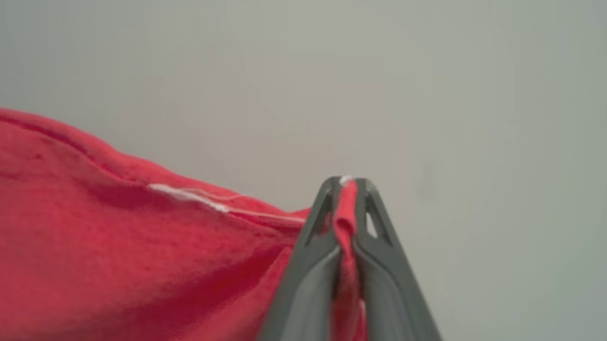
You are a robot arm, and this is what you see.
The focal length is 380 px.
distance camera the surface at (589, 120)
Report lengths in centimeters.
about 34.8 centimeters
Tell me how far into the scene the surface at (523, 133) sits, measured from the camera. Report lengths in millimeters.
about 369 millimeters
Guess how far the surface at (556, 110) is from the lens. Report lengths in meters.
about 0.356 meters
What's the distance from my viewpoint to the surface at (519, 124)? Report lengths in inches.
about 14.5 inches
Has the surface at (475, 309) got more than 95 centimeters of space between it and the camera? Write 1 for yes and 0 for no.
0
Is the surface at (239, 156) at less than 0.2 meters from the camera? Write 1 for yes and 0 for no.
0
